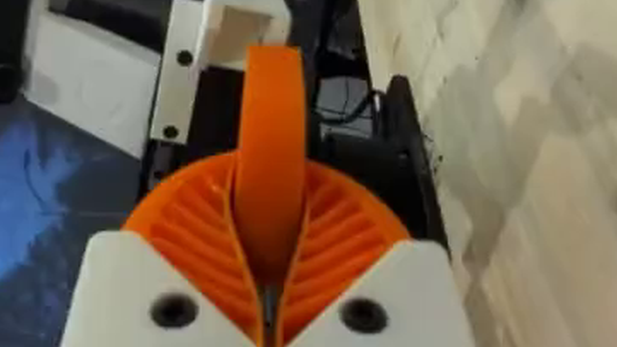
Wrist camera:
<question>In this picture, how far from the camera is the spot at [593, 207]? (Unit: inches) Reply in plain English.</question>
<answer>The spot at [593, 207] appears at a camera distance of 11.3 inches.</answer>
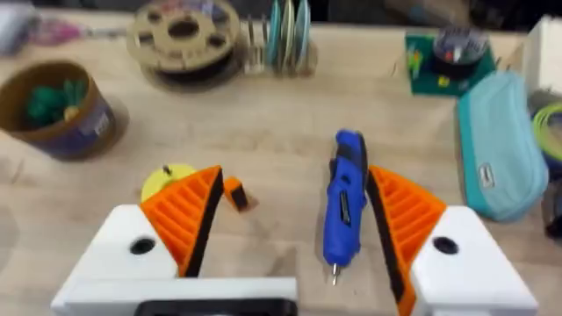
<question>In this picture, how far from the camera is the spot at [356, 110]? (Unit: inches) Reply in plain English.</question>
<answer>The spot at [356, 110] appears at a camera distance of 22.0 inches.</answer>
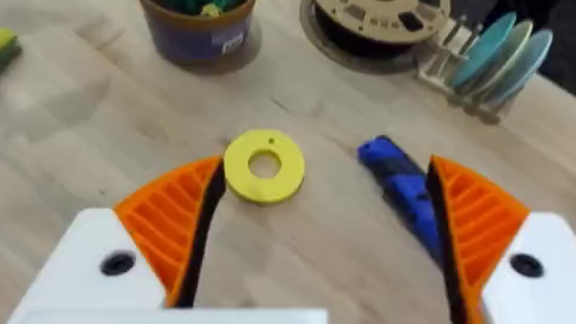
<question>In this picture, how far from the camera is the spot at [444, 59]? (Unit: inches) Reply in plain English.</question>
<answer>The spot at [444, 59] appears at a camera distance of 23.8 inches.</answer>
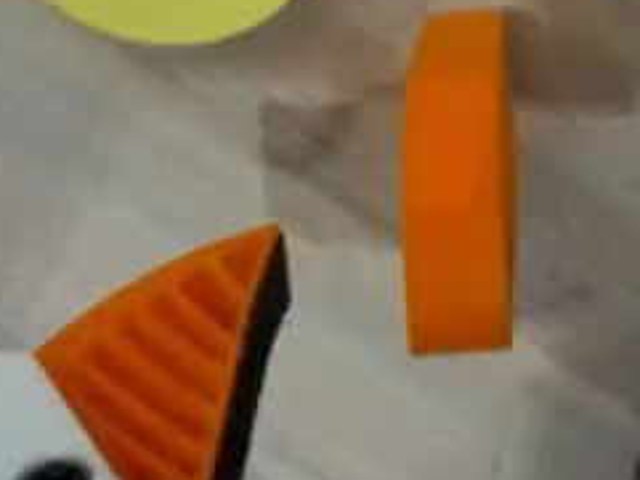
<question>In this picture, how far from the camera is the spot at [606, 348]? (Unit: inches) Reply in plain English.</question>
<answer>The spot at [606, 348] appears at a camera distance of 11.1 inches.</answer>
